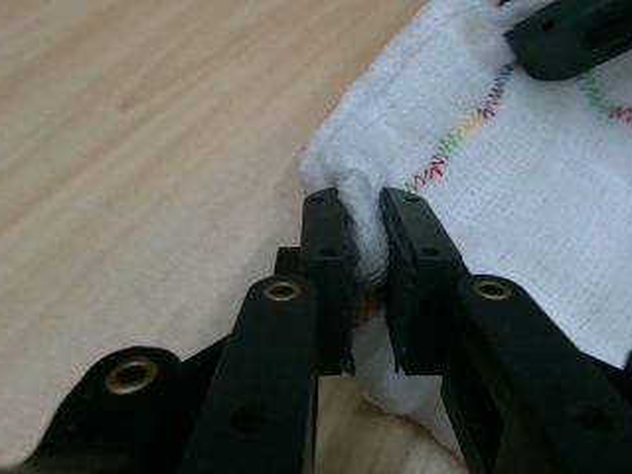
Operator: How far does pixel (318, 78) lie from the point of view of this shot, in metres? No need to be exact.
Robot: 0.15
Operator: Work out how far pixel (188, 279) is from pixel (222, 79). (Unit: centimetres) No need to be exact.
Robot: 7
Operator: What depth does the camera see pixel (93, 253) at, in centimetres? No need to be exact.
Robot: 12
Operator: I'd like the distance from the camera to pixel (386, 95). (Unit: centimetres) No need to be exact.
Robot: 12
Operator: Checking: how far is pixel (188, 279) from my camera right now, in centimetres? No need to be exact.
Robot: 12
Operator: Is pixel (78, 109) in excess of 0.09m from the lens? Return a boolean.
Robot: true
